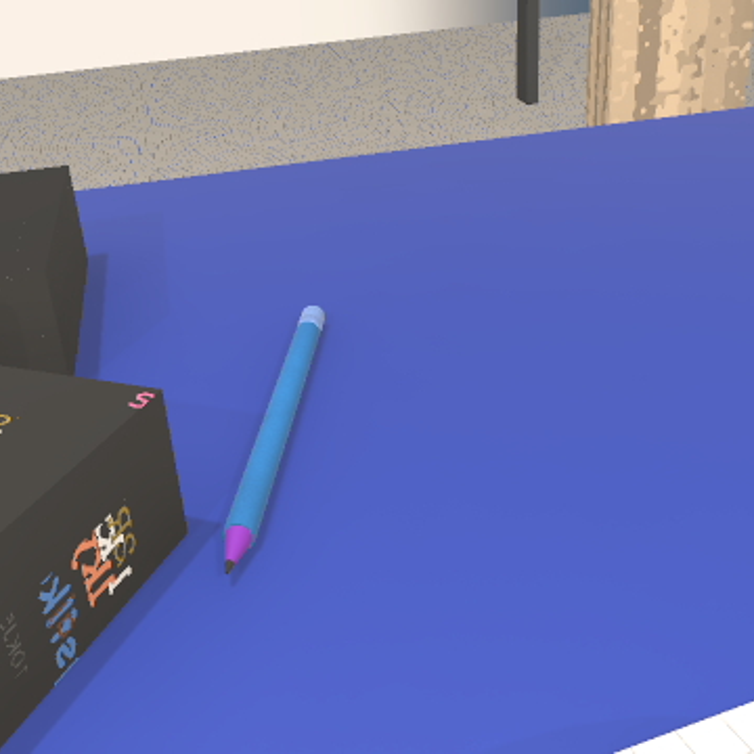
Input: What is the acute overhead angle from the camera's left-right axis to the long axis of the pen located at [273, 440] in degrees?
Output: 85°
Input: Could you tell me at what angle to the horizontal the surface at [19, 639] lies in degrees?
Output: 90°
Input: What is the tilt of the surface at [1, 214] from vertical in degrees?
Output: 90°
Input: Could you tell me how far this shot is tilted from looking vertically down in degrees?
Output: 62°
